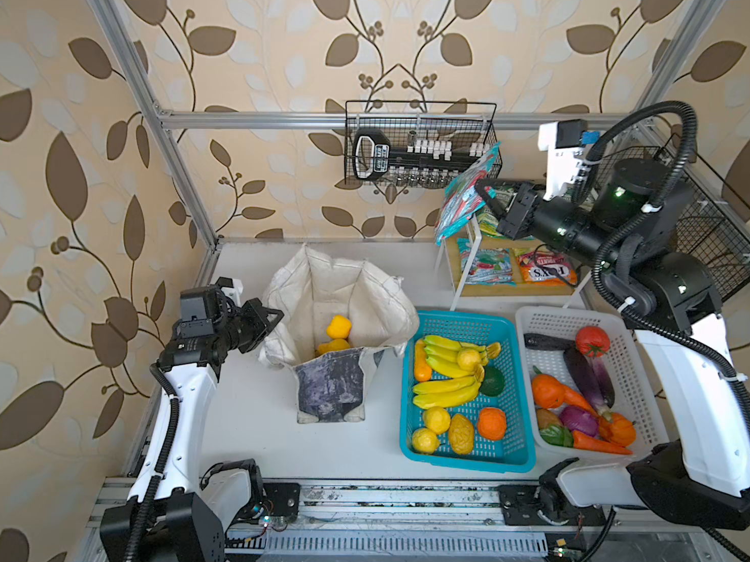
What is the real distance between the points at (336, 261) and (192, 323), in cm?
32.5
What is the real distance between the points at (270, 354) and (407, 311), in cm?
30.6
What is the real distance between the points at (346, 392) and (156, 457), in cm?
40.8
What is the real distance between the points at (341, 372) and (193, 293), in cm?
31.8
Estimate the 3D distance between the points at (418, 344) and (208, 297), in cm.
52.7
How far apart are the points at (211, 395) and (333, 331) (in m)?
0.450
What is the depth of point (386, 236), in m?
1.264
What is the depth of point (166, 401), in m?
0.486
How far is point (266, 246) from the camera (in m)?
1.223
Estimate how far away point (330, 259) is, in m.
0.808
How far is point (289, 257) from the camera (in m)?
0.810
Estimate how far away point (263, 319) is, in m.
0.688
